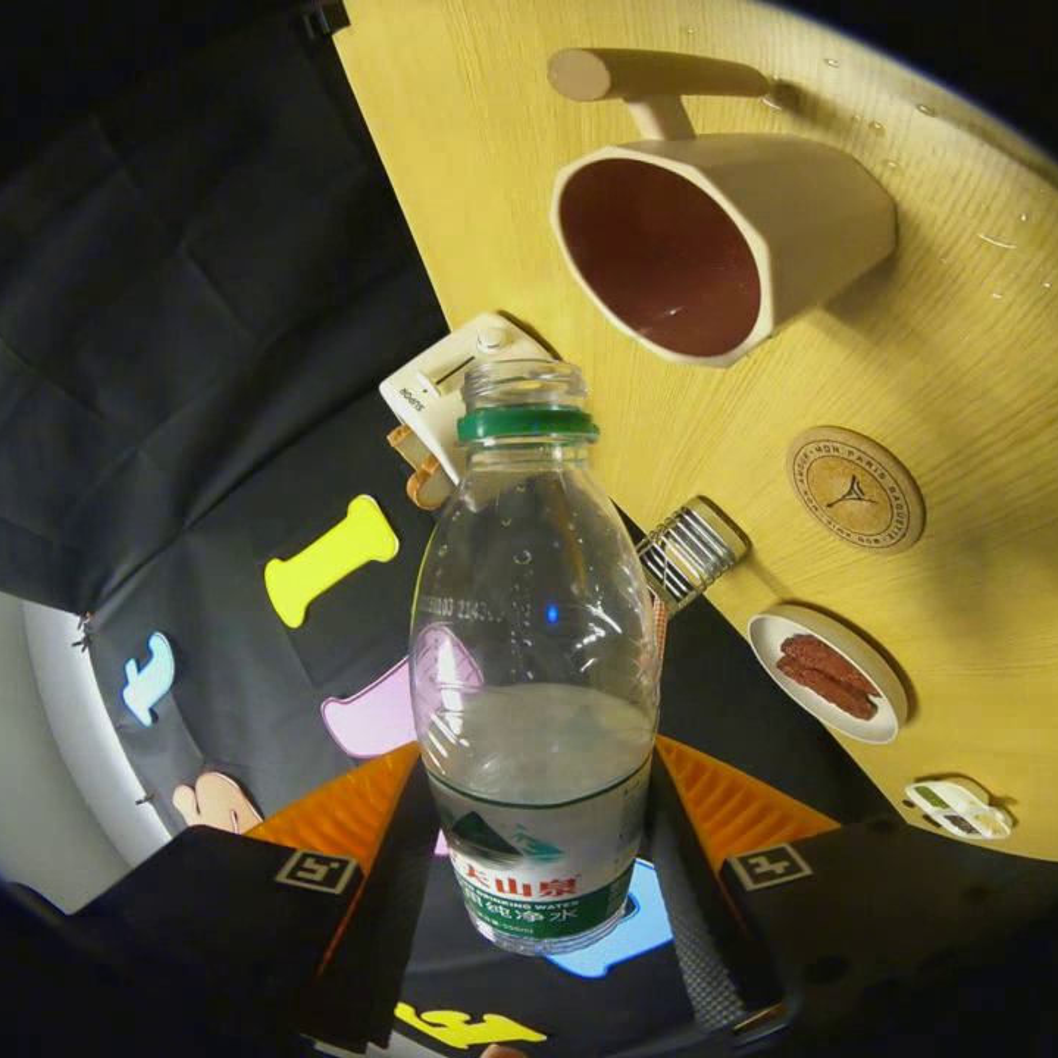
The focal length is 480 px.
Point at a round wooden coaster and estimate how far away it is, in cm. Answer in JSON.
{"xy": [851, 482], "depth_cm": 24.8}
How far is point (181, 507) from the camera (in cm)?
87.1
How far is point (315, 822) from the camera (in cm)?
8.6
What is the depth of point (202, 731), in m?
0.721
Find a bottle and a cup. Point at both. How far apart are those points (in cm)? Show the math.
Bottle: pixel (531, 612), depth ≈ 9.5 cm
Cup: pixel (661, 210), depth ≈ 13.4 cm
Offset across the image ≈ 16.7 cm
Depth offset = 13.4 - 9.5 = 3.9 cm
Straight-line distance = √(offset across the image² + depth offset²) = √(16.7² + 3.9²) = 17.1 cm
